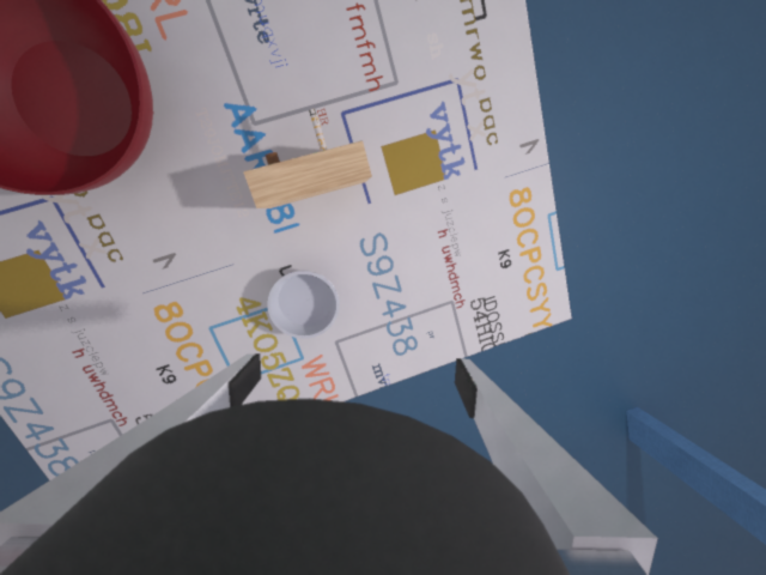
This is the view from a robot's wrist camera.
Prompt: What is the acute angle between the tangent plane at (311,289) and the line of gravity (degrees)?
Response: 90 deg.

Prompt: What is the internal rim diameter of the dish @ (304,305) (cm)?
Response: 5.6 centimetres.

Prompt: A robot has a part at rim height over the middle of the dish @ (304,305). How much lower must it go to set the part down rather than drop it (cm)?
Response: 1.7 centimetres.

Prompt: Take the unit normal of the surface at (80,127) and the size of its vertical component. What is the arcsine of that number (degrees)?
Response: 90 deg.

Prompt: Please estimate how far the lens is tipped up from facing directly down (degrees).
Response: 16 deg.

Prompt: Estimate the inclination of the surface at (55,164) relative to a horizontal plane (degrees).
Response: 39 deg.

